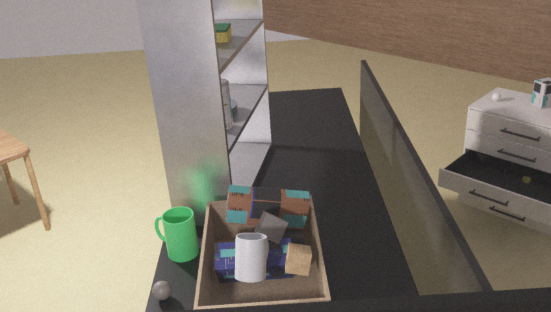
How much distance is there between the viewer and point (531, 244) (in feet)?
8.137

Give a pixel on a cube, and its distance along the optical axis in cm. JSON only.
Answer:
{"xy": [298, 259], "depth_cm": 115.1}

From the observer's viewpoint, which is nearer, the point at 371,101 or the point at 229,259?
the point at 229,259

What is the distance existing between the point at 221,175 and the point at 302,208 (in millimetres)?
247

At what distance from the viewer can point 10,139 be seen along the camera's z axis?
2.701 meters

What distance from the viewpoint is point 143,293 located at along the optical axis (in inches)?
92.10

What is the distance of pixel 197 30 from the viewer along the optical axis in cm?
123.9

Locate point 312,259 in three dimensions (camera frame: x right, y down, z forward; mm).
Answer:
(90, 251, 1338)

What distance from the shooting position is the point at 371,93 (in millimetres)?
2115

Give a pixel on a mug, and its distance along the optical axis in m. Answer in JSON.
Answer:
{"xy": [251, 257], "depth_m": 1.125}

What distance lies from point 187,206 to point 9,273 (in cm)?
147.2

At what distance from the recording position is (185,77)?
130.0 cm

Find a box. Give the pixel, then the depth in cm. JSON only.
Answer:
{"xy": [268, 201], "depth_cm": 126.6}

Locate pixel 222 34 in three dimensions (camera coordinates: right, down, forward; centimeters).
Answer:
(-14.1, -32.4, 147.0)

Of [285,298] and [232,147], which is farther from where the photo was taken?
[232,147]

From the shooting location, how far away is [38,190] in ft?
8.838

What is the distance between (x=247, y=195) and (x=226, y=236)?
202mm

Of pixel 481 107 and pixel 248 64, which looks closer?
pixel 248 64

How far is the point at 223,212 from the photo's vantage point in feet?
4.553

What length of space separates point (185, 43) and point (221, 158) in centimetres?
29.9
